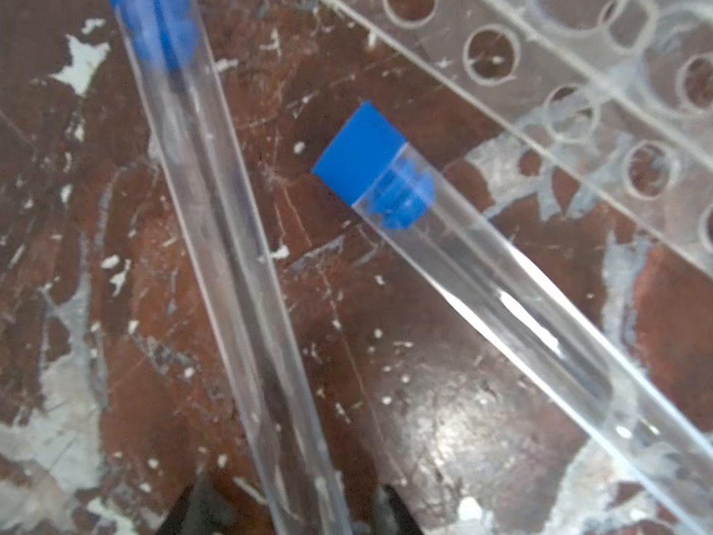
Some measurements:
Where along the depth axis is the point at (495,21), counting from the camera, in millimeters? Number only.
96
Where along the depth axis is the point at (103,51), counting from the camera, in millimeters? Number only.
86
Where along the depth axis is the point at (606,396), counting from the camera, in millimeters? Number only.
108
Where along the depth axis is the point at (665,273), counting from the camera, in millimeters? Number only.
108
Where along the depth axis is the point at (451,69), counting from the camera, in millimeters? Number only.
96
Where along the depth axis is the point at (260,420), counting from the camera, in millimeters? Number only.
96
